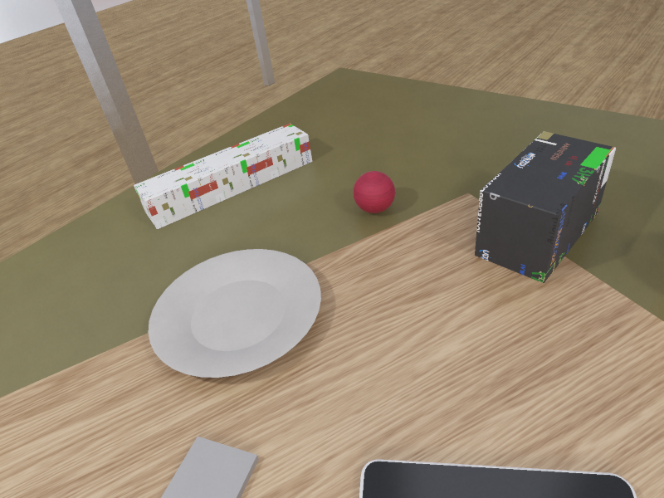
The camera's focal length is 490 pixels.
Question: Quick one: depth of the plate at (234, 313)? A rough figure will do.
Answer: It's roughly 415 mm from the lens.

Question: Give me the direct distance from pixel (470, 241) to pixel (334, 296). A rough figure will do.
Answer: It comes to 139 mm.

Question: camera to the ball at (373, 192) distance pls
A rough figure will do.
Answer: It's about 479 mm away.

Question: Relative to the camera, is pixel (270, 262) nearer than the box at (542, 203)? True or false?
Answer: false

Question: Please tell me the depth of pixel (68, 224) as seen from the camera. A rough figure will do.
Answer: Roughly 563 mm from the viewpoint.

